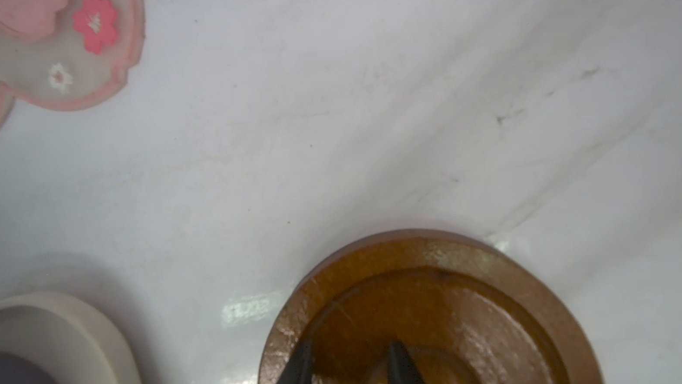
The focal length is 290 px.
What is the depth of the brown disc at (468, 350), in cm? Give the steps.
True size ≈ 9.6 cm
Edges: (264, 350), (591, 350)
Size in pixels = 591 − 264 = 327 px
Depth = focal length × true size ÷ size in pixels = 290 × 9.6 ÷ 327 = 8.5 cm
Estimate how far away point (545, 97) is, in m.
0.09
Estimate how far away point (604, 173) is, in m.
0.09
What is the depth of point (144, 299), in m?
0.11
